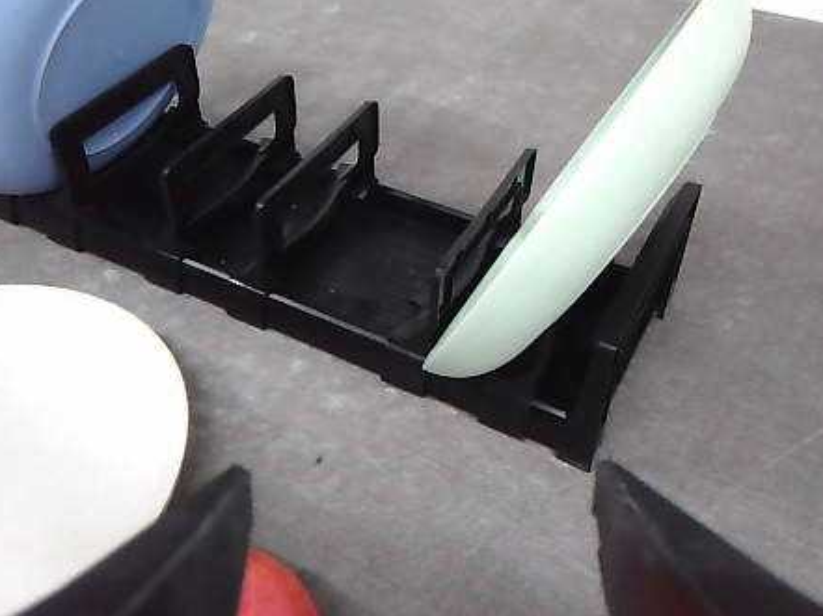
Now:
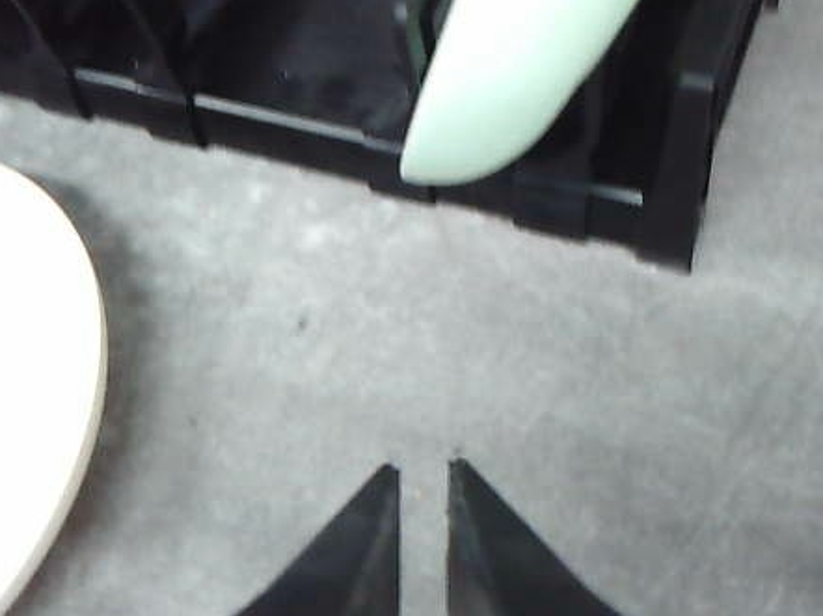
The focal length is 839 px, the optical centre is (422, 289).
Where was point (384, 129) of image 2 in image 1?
[401, 339]
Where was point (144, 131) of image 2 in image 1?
[221, 308]
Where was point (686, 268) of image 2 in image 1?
[587, 468]
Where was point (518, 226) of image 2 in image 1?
[479, 420]
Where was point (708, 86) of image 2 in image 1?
[614, 351]
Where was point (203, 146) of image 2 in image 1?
[264, 326]
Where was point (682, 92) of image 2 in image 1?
[599, 352]
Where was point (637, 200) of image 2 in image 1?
[562, 415]
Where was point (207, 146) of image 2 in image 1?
[267, 327]
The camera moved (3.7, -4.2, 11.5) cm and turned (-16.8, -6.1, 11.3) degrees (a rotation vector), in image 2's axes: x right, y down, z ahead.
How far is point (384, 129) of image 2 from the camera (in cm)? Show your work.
Same point in image 1: (401, 339)
Lens distortion: small
Without the rotation = (401, 339) rotated by (16.8, 6.1, -11.3) degrees = (477, 85)
Parallax in x = 477 - 384 = 93 px
Pixels from centre = 477 - 422 = 55 px
Depth = (focal length · move right - pixels from centre · move ahead) / parallax = (839 · 3.7 - 55 · 11.5) / 93 = (3104.3 - 632.5) / 93 = 2471.8 / 93 = 26.6 cm
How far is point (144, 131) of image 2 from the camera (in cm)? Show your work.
Same point in image 1: (221, 308)
Lens distortion: small
Without the rotation = (221, 308) rotated by (16.8, 6.1, -11.3) degrees = (292, 91)
Parallax in x = 292 - 144 = 148 px
Pixels from centre = 292 - 422 = -130 px
Depth = (focal length · move right - pixels from centre · move ahead) / parallax = (839 · 3.7 - (-130) · 11.5) / 148 = (3104.3 - (-1495)) / 148 = 4599.3 / 148 = 31.1 cm
